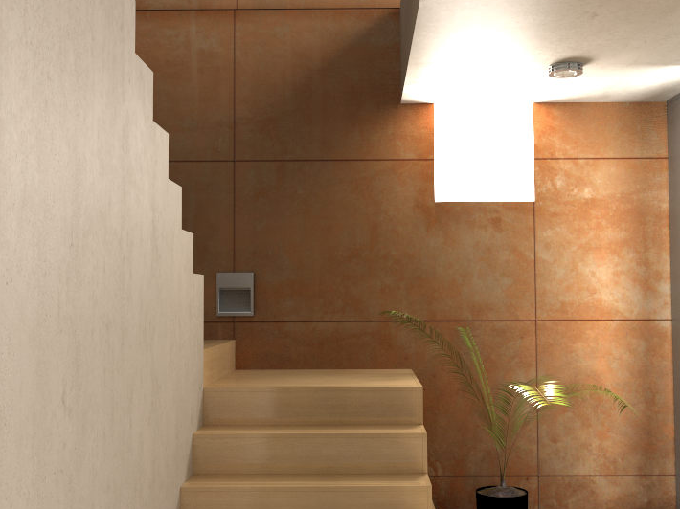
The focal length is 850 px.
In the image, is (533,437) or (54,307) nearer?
(54,307)

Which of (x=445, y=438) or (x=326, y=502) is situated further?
(x=445, y=438)

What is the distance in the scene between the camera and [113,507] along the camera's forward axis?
8.60ft

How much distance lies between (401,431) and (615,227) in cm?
206

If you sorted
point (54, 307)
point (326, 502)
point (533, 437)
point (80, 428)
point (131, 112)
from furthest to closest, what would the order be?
point (533, 437), point (326, 502), point (131, 112), point (80, 428), point (54, 307)

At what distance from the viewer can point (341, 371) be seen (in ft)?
16.1

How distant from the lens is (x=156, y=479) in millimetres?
3162

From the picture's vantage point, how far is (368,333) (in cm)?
507

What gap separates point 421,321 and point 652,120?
1918mm

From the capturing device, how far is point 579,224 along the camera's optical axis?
16.6ft

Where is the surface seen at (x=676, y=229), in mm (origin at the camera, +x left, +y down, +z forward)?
(-1967, -148, 4920)

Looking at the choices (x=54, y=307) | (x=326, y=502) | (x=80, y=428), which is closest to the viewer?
(x=54, y=307)

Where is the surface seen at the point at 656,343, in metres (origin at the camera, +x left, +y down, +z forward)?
(-1.88, 0.53, 5.01)

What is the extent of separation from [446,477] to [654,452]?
4.06 feet

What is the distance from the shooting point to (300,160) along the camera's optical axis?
513 cm

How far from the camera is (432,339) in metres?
4.68

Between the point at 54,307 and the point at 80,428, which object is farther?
the point at 80,428

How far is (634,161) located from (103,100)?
3.54m

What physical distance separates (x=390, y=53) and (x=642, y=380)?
2.47 meters

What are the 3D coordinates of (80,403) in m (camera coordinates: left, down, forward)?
(0.70, 0.41, 2.33)

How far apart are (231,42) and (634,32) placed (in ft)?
8.05

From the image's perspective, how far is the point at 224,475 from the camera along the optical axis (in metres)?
3.77

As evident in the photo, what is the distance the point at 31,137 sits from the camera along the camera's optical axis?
1.99 m
